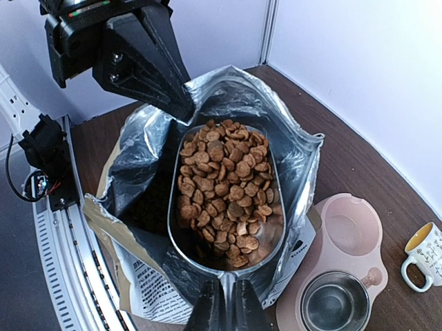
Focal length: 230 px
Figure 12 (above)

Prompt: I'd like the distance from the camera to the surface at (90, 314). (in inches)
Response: 11.2

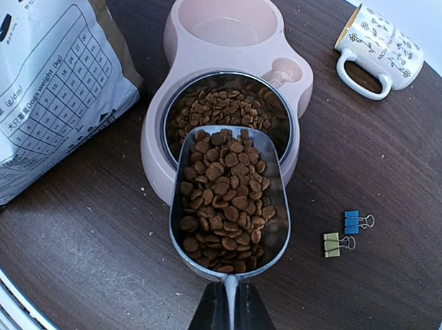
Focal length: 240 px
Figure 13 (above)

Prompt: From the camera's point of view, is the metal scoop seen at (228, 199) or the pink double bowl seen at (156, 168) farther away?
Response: pink double bowl

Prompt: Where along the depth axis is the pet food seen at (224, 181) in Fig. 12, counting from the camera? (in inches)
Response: 4.9

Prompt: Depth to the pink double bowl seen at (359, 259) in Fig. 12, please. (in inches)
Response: 13.0

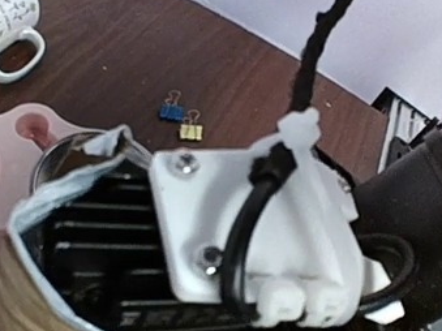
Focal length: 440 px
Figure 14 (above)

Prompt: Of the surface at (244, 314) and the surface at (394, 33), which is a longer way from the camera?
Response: surface at (394, 33)

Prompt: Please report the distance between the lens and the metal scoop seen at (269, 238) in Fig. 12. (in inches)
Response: 4.2

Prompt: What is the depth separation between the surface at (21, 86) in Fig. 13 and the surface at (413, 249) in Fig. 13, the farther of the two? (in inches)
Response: 5.7

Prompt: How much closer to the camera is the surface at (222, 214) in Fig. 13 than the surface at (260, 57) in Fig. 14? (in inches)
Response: 21.5

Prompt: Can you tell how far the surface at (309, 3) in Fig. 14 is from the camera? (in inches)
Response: 27.1

